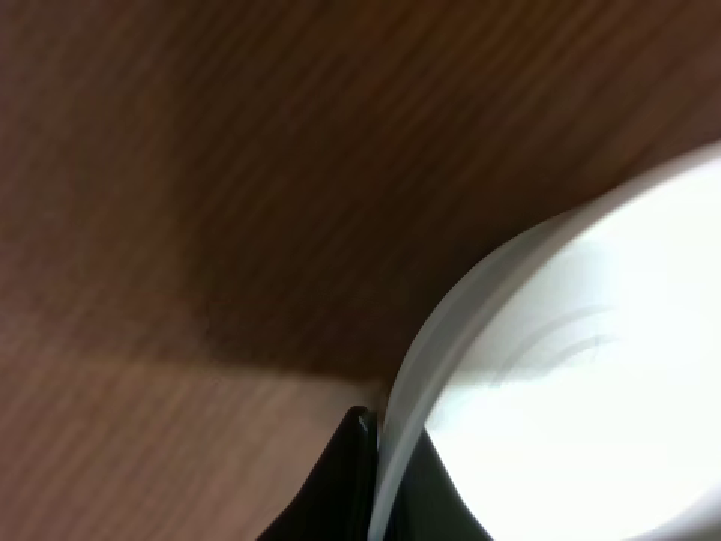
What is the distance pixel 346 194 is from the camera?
103 millimetres

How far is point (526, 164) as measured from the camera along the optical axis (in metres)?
0.10

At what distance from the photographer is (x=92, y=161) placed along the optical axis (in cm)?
10.7

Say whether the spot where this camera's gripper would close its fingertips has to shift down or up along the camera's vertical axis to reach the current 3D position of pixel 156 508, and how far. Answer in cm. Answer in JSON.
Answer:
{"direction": "down", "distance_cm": 2.5}

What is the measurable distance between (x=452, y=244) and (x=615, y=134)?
0.129ft

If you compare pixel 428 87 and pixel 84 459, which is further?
pixel 84 459

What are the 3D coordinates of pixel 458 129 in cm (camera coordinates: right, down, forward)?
(2.0, -2.9, 9.9)

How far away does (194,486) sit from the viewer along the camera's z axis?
0.12 m

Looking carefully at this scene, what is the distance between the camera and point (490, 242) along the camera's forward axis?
103 millimetres

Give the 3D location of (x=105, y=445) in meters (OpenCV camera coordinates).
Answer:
(-0.062, 0.043, 0.120)

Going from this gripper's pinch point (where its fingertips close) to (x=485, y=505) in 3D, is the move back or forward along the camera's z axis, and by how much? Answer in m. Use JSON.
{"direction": "forward", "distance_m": 0.019}

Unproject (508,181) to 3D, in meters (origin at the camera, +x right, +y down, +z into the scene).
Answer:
(0.031, -0.019, 0.100)

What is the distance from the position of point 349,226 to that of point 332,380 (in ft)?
0.12

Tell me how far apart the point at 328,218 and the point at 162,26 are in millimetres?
52

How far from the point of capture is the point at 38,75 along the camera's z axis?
0.10 metres

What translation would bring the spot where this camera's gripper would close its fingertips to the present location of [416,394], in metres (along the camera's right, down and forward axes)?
(0.010, -0.007, 0.011)

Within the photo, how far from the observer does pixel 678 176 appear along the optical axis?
95 mm

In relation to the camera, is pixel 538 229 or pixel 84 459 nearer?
pixel 538 229

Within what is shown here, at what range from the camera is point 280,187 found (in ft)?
0.34

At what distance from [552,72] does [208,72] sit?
0.229 feet

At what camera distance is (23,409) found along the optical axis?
120mm

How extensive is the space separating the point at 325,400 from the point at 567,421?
0.06 m

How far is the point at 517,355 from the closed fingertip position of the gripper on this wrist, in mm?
37

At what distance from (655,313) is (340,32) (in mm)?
88
